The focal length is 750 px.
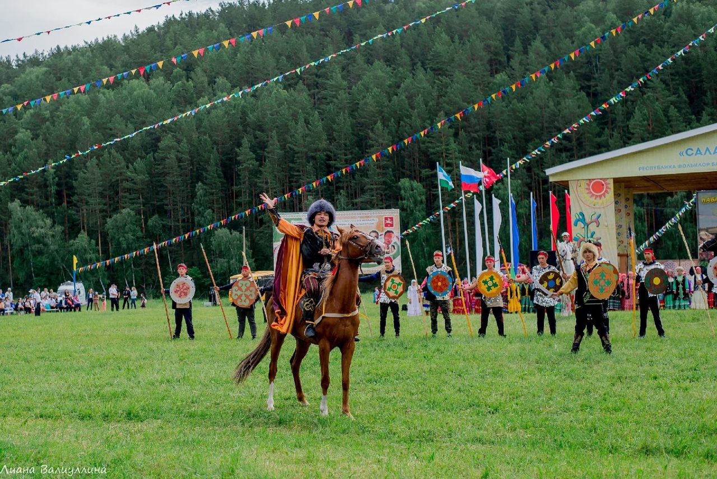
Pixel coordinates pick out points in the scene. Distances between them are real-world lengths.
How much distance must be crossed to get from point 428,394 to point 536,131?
58.9m

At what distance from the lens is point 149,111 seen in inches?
3100

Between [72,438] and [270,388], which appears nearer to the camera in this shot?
[72,438]

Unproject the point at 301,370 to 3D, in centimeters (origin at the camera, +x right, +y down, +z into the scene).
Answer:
(-96, 221, 1273)

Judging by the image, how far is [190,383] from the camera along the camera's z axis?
453 inches

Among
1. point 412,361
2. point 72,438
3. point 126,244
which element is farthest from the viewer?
point 126,244

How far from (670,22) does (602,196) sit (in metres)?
44.0

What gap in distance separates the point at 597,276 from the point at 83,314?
29041 mm

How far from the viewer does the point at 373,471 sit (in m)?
6.23

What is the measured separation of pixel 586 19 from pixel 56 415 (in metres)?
76.6

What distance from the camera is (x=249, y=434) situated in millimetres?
7973

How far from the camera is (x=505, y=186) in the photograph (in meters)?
63.8

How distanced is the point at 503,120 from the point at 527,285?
43.4 m

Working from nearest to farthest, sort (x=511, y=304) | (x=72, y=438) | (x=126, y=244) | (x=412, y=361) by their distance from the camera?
(x=72, y=438) < (x=412, y=361) < (x=511, y=304) < (x=126, y=244)

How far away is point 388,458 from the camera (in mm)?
6668

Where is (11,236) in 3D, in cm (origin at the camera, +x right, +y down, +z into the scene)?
(-3116, -23, 6775)

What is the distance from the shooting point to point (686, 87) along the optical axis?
212ft

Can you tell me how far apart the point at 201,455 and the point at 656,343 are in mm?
10376

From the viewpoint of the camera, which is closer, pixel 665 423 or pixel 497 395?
pixel 665 423

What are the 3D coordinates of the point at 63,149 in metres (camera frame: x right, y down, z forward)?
(-29.37, -8.99, 75.00)

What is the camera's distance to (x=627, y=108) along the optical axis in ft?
210

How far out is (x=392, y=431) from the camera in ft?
26.0

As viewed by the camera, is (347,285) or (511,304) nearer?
(347,285)
